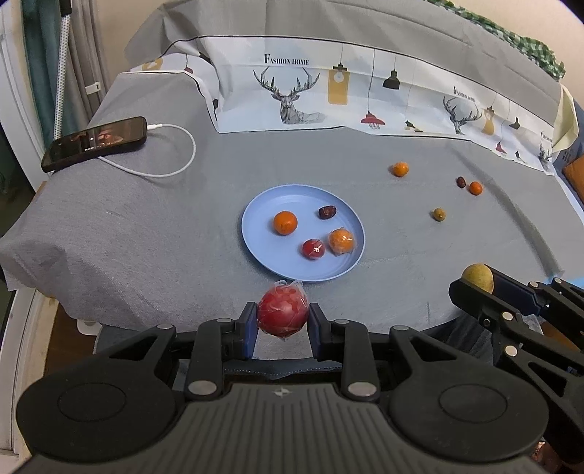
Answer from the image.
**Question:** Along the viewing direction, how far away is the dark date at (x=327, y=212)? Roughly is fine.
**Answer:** approx. 46 centimeters

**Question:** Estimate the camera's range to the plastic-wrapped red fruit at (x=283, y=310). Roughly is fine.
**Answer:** approx. 13 centimeters

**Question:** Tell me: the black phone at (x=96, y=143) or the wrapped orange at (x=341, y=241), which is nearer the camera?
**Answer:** the black phone

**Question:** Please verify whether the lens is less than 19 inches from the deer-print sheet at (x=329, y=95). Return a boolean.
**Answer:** false

